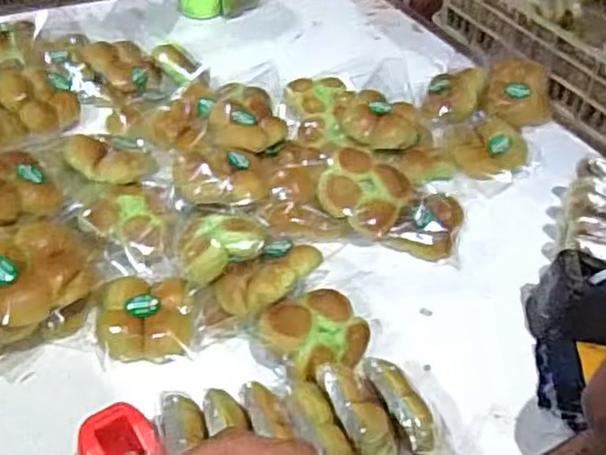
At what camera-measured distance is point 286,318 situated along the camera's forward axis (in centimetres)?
76.3

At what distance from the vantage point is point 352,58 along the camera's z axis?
4.242 ft

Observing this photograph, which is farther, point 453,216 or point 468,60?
point 468,60

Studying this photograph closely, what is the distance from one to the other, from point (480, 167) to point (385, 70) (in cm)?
22.5

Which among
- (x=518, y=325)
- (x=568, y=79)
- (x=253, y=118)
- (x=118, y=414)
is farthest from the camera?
(x=568, y=79)

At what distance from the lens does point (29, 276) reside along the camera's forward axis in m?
0.721

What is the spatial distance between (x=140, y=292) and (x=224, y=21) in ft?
2.441

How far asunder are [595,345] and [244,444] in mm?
557

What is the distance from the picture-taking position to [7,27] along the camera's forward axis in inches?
48.57

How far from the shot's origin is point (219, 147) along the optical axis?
38.89 inches

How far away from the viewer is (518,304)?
0.899 meters

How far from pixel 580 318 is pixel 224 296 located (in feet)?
1.353

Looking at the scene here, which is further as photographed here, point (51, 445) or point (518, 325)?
point (518, 325)

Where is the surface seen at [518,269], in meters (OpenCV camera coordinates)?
(0.294, 0.056, 0.951)

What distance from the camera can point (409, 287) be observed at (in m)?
0.894

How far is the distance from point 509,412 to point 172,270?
42.6 cm

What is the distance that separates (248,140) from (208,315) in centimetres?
29.4

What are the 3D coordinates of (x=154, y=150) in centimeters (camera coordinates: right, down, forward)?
(-21.4, -11.1, 97.9)

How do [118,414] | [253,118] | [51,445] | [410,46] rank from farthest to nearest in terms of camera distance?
[410,46] > [253,118] > [51,445] > [118,414]

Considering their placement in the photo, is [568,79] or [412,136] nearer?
[412,136]

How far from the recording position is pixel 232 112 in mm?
992

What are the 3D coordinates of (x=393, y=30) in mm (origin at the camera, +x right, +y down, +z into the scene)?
(184, -399, 1379)

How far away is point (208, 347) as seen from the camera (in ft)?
2.647
